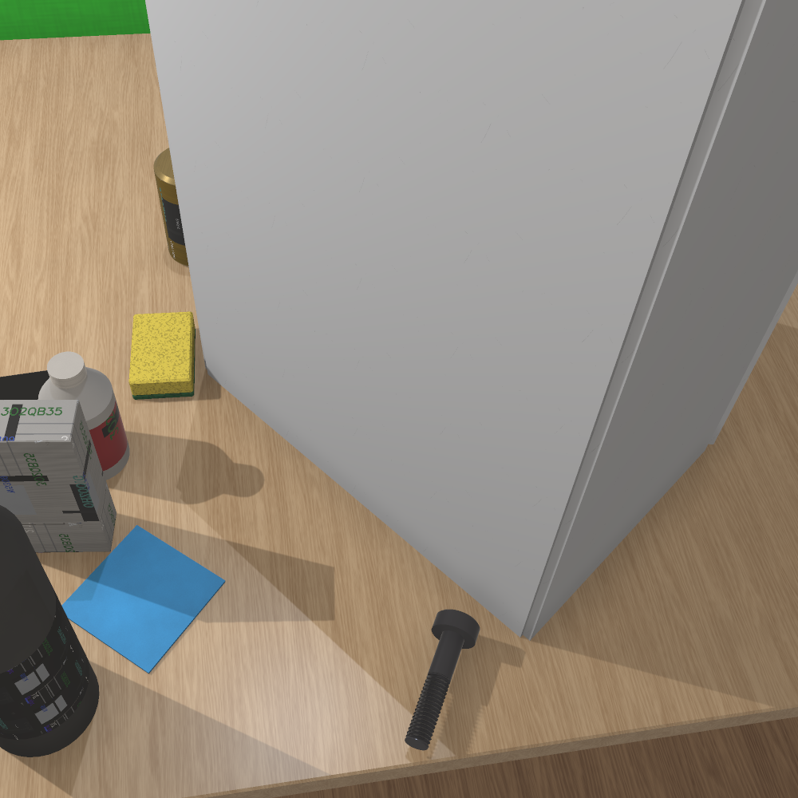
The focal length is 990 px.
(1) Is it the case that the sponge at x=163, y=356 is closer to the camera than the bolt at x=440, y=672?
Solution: No
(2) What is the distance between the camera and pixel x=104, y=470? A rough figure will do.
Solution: Approximately 90 cm.
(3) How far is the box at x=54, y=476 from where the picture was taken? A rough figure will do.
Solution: The camera is 77 cm from the box at x=54, y=476.
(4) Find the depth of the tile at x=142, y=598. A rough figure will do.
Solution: I'd say 84 cm.
